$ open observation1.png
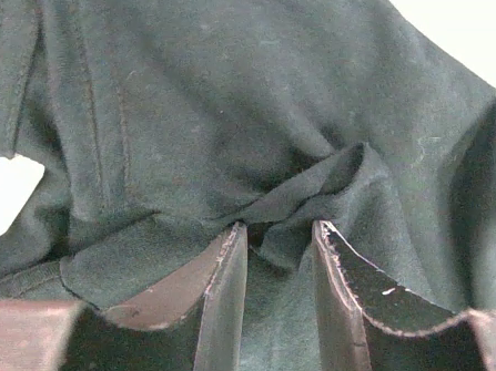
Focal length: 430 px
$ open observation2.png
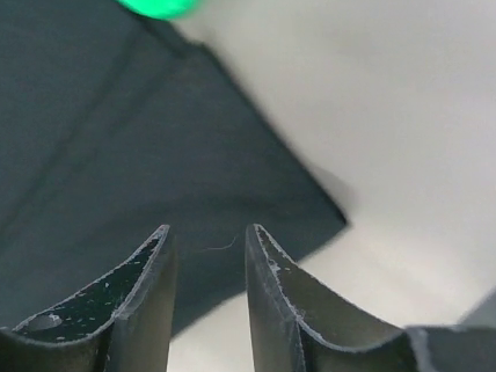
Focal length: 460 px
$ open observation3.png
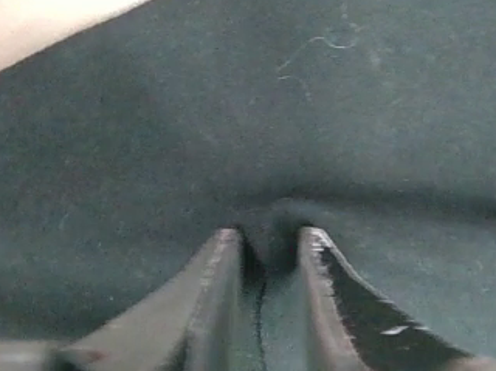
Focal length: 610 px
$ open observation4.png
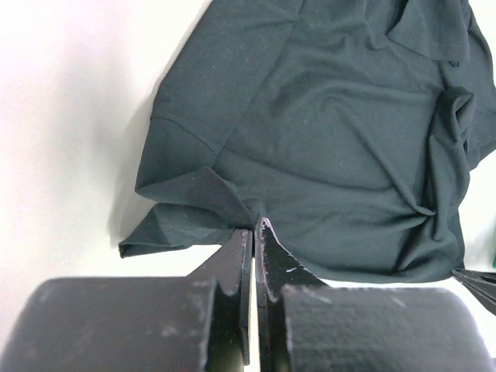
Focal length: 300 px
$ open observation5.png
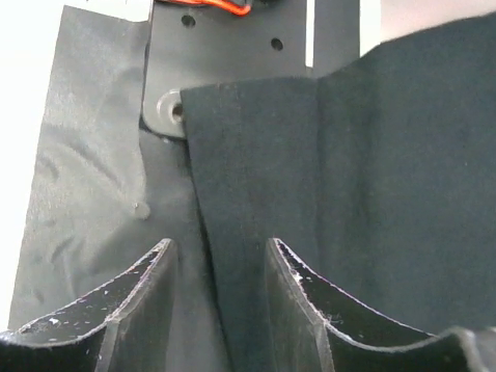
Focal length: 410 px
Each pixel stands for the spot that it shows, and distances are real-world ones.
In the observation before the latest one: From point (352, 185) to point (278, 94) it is 151 millimeters.
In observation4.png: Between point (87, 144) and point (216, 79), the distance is 125 millimeters.
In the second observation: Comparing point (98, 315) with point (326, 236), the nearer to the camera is point (98, 315).
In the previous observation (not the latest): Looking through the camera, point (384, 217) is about 415 millimeters away.
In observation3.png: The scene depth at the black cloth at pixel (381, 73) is 145 millimeters.
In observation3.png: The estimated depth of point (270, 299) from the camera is 162 millimeters.
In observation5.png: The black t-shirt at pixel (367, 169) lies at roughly 199 millimeters from the camera.
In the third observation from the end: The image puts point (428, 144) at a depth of 151 millimeters.
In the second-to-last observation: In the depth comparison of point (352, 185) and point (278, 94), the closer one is point (278, 94).
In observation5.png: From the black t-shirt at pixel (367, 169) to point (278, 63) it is 66 millimeters.
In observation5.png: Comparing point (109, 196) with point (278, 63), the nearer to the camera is point (109, 196).
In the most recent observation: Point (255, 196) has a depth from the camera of 166 millimeters.
